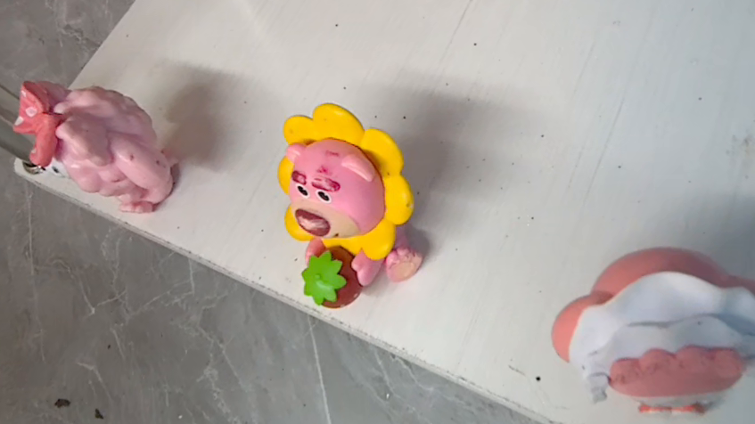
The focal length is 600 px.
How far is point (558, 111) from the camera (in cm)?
25.1
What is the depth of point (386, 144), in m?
0.203
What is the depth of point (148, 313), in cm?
34.8
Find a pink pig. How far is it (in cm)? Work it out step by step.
Pixel: (88, 128)
Edges: (20, 99), (172, 178)
Size in the image = √((172 - 20)² + (178 - 99)²) = 171 px
Physical size ≈ 6.9 cm
Distance = focal length · physical size / size in the image = 600 · 6.9 / 171 = 24.2 cm
